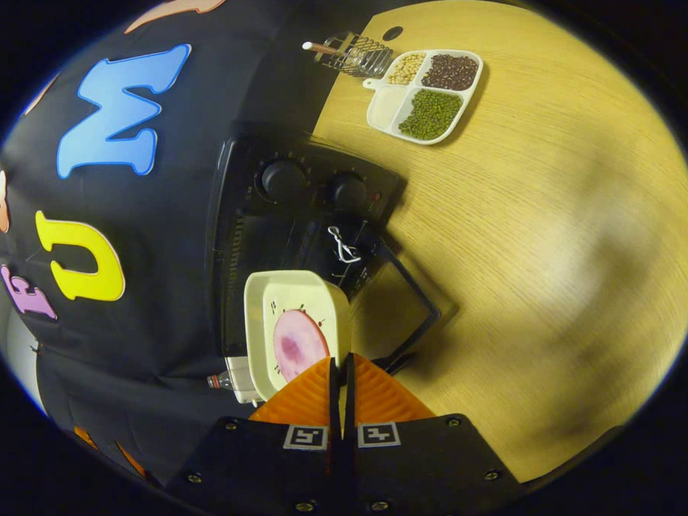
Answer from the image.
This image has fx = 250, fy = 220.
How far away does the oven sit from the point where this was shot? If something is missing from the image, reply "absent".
approximately 244 millimeters
